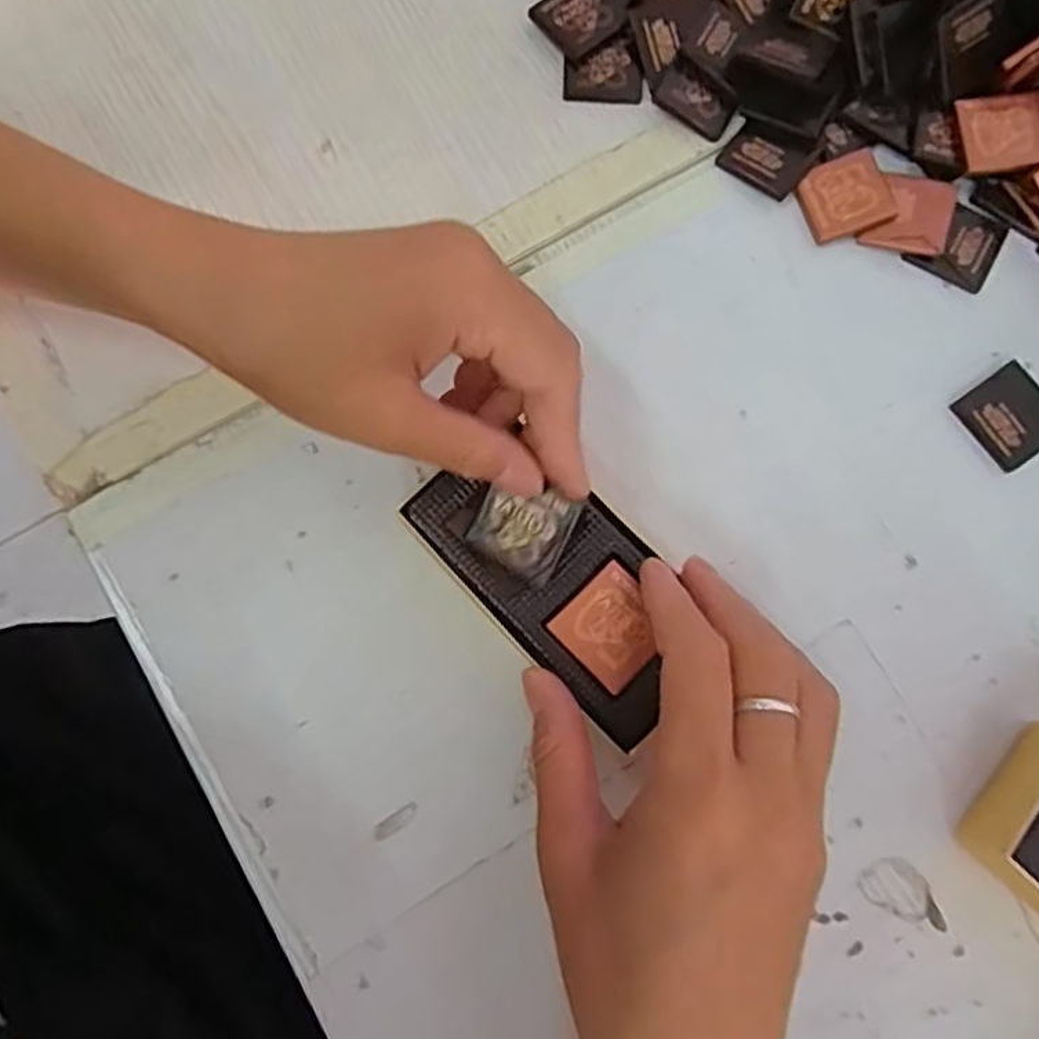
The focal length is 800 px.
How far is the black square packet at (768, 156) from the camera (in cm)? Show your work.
Edge pixels: (734, 135), (804, 177)
Real size ~ 3.4 cm
Apparent size = sqrt((804 - 734)**2 + (177 - 135)**2) = 82 px
Depth = focal length * real size / apparent size = 800 * 3.4 / 82 = 33.2 cm
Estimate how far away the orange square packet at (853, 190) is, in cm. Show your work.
Edge pixels: (803, 215), (886, 179)
Real size ~ 3.8 cm
Apparent size = sqrt((886 - 803)**2 + (215 - 179)**2) = 90 px
Depth = focal length * real size / apparent size = 800 * 3.8 / 90 = 33.8 cm
